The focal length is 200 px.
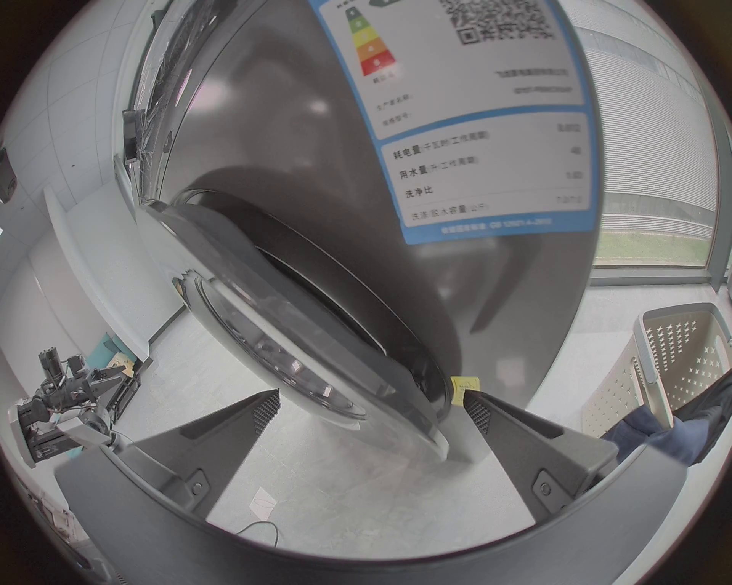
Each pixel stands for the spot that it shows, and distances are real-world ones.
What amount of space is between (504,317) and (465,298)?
0.78 inches

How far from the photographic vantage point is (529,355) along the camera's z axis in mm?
79

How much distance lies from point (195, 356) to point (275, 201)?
2.010 meters

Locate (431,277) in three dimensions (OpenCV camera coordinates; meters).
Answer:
(0.025, -0.006, 0.076)

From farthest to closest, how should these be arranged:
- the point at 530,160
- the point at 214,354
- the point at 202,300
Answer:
the point at 214,354, the point at 202,300, the point at 530,160

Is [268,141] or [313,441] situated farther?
[313,441]

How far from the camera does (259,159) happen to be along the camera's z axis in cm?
6.9

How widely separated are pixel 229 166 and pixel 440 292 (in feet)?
0.388

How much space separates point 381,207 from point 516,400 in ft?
0.497

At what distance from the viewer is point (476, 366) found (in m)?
0.101

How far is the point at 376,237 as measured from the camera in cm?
7.4

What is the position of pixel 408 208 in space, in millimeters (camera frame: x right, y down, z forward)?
(14, -28, 61)

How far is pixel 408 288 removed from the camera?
0.084m

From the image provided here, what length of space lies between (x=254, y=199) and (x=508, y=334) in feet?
0.450

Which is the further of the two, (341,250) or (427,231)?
(341,250)

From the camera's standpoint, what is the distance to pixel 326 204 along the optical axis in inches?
2.88

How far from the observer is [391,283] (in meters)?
0.086

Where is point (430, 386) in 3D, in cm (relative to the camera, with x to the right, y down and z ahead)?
(4.9, 7.2, 13.8)

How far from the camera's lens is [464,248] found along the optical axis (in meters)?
0.062

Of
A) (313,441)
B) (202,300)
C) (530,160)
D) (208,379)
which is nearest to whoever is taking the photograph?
(530,160)

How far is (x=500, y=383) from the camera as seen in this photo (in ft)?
0.336

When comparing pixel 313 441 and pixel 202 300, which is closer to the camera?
pixel 202 300
